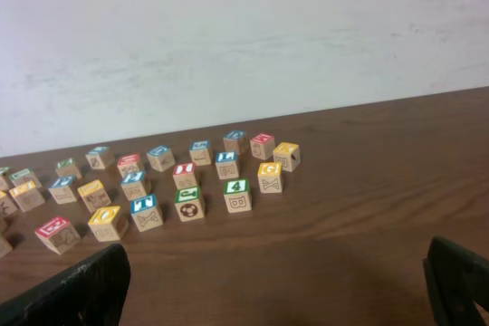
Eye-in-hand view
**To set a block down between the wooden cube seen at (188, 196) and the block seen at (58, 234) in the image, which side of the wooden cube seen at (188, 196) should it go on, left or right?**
Left

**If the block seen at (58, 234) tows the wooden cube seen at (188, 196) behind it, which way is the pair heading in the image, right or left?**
Left

